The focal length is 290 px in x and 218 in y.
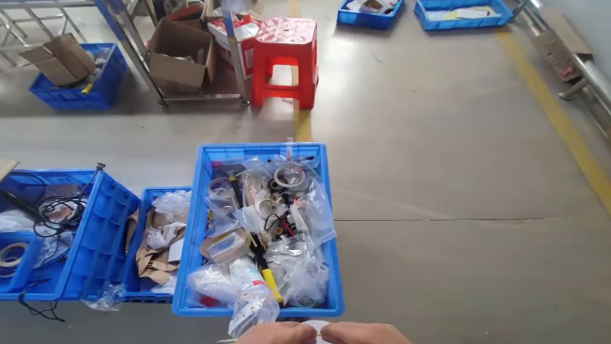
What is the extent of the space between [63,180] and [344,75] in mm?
1792

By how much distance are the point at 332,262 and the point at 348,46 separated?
222.5 cm

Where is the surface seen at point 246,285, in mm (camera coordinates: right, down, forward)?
(-125, 318, 573)

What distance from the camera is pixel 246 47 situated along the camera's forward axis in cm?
185.4

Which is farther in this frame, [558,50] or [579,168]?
[558,50]

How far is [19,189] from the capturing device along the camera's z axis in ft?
3.46

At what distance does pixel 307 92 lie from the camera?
1.84m

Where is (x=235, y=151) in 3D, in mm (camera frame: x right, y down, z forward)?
(-227, -85, 942)

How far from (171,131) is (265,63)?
2.629 feet

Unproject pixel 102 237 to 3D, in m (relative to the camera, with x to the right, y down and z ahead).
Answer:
(-0.775, 0.324, 0.996)

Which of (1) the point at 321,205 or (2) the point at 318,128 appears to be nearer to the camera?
(1) the point at 321,205

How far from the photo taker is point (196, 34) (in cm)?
195.6

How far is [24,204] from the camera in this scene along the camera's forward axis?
1.03 metres

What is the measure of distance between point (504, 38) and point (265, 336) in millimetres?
2867

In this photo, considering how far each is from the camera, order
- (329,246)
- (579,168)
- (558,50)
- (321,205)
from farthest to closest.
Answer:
(558,50) > (579,168) > (321,205) > (329,246)

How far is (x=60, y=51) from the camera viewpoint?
1.66 m

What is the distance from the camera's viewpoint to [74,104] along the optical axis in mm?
1816

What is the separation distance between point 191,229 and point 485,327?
135.0cm

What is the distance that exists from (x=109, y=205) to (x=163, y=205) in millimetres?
250

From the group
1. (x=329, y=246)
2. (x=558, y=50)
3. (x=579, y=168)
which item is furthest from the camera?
(x=558, y=50)

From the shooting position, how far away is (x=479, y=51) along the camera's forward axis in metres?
2.29

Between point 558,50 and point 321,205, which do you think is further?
point 558,50

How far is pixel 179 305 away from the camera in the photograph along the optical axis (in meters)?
0.61
